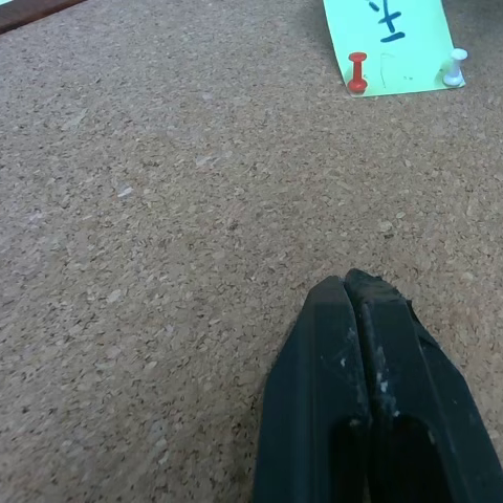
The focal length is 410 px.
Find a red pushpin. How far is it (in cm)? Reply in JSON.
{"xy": [357, 71], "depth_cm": 15.7}
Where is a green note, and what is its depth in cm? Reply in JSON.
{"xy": [389, 44], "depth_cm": 17.6}
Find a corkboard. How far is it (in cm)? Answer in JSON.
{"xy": [168, 241], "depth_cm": 11.2}
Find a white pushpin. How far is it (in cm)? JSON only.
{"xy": [455, 68], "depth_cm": 16.5}
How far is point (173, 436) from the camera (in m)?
0.084
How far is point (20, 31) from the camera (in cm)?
17.3
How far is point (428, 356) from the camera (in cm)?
6.9
